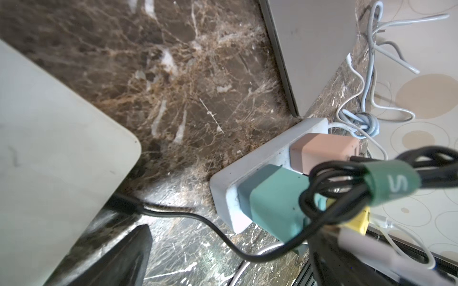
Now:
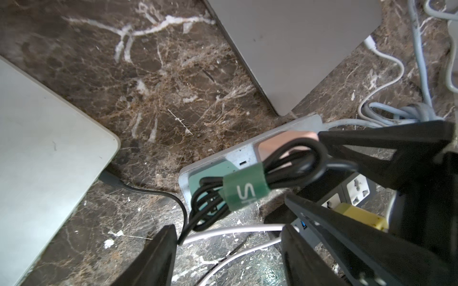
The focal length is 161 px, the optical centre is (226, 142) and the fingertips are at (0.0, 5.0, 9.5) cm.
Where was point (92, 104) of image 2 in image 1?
[85, 77]
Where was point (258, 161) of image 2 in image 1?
[292, 164]
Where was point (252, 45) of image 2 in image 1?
[289, 38]
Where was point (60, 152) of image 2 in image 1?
[31, 168]
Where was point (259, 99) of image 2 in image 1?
[281, 97]
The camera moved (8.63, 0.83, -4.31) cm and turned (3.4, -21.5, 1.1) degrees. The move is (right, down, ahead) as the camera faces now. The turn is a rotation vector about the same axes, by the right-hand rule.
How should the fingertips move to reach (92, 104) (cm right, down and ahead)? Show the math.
In image 1: (85, 77)
Lens distortion: small
Without the rotation = (85, 77) rotated by (-3.4, 21.5, -1.1) degrees = (169, 101)
Parallax in x = 169 - 92 = 77 px
Pixels from centre = 169 - 226 = -57 px
Depth = (focal length × move right - pixels from centre × move ahead) / parallax = (161 × 8.63 - (-57) × (-4.31)) / 77 = (1389.43 - 245.67) / 77 = 1143.76 / 77 = 14.9 cm
Right of the camera ≈ -12.5 cm
Down from the camera ≈ -3.3 cm
From the fingertips = (right, down, depth) - fingertips = (-12.5, -3.3, 14.9) - (0.0, 5.0, 9.5) = (-12.5, -8.3, 5.4) cm
Between the fingers? no
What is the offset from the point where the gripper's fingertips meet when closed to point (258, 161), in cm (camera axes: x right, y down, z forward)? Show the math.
In image 1: (292, 164)
Lens distortion: small
Without the rotation = (292, 164) rotated by (-3.4, 21.5, -1.1) degrees = (383, 179)
Parallax in x = 383 - 258 = 125 px
Pixels from centre = 383 - 226 = 157 px
Depth = (focal length × move right - pixels from centre × move ahead) / parallax = (161 × 8.63 - 157 × (-4.31)) / 125 = (1389.43 - (-676.67)) / 125 = 2066.1 / 125 = 16.5 cm
Right of the camera ≈ 3.3 cm
Down from the camera ≈ 1.8 cm
From the fingertips = (right, down, depth) - fingertips = (3.3, 1.8, 16.5) - (0.0, 5.0, 9.5) = (3.3, -3.2, 7.0) cm
Between the fingers? no
